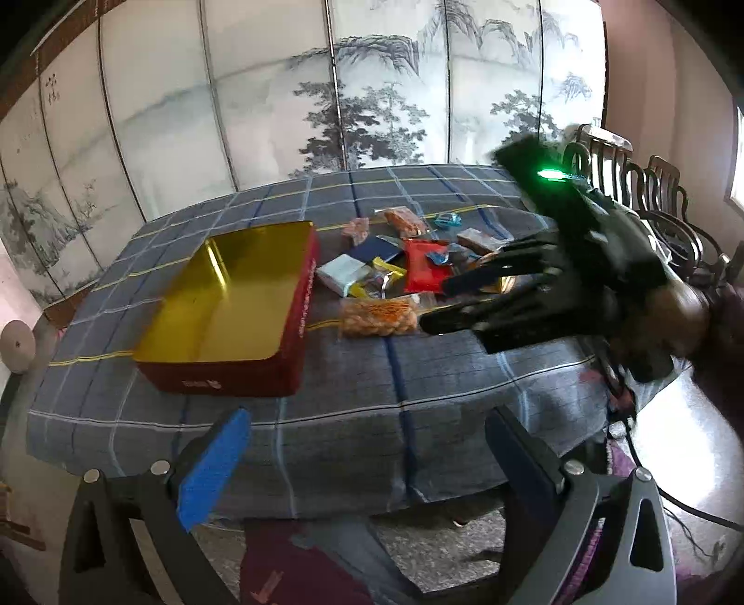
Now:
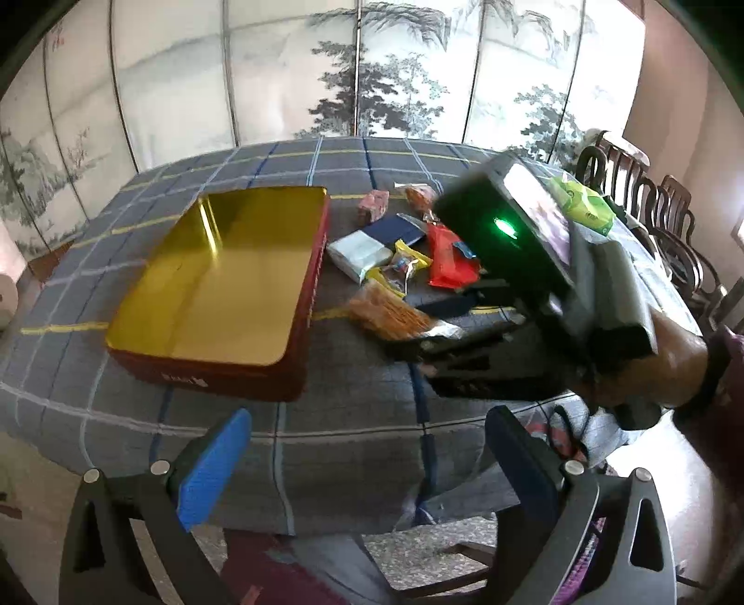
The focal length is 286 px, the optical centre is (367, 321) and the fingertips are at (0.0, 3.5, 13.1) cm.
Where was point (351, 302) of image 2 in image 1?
[338, 312]
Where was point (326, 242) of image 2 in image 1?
[315, 267]
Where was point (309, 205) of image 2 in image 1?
[300, 237]
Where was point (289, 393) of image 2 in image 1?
[287, 388]
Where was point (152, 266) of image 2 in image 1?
[170, 301]
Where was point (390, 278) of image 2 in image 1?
[370, 291]
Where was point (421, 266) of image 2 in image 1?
[397, 277]
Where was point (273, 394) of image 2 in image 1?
[274, 390]
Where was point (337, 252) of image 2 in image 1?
[325, 274]
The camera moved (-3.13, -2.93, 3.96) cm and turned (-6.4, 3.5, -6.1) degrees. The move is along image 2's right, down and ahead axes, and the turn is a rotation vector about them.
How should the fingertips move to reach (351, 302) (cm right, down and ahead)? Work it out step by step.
In image 1: (338, 312)
Lens distortion: small
Corrected for the turn = (338, 312) rotated by (6.4, -3.5, 6.1) degrees = (323, 276)
Parallax in x = 323 − 351 = -28 px
Pixels from centre = 323 − 367 = -44 px
Depth = (focal length × move right − pixels from centre × move ahead) ÷ parallax = (286 × (-3.13) − (-44) × 3.96) ÷ (-28) = (-895.18 − (-174.24)) ÷ (-28) = -720.94 ÷ (-28) = 25.7 cm
Right of the camera = (x − centre x) × depth ÷ focal length = (351 − 367) × 25.7 ÷ 286 = -1.4 cm
Down from the camera = (y − centre y) × depth ÷ focal length = (302 − 321) × 25.7 ÷ 286 = -1.7 cm
From the fingertips = (right, down, depth) − fingertips = (-1.4, -1.7, 25.7) − (0.0, 3.5, 13.1) = (-1.4, -5.2, 12.6) cm
Would closing now pinch that exact spot? no
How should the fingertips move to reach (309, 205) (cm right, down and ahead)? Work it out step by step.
In image 1: (300, 237)
Lens distortion: small
Corrected for the turn = (300, 237) rotated by (6.4, -3.5, 6.1) degrees = (290, 191)
Parallax in x = 290 − 309 = -19 px
Pixels from centre = 290 − 367 = -77 px
Depth = (focal length × move right − pixels from centre × move ahead) ÷ parallax = (286 × (-3.13) − (-77) × 3.96) ÷ (-19) = (-895.18 − (-304.92)) ÷ (-19) = -590.26 ÷ (-19) = 31.1 cm
Right of the camera ≈ -6.7 cm
Down from the camera ≈ -13.6 cm
From the fingertips = (right, down, depth) − fingertips = (-6.7, -13.6, 31.1) − (0.0, 3.5, 13.1) = (-6.7, -17.1, 18.0) cm
Would closing now pinch that exact spot? no
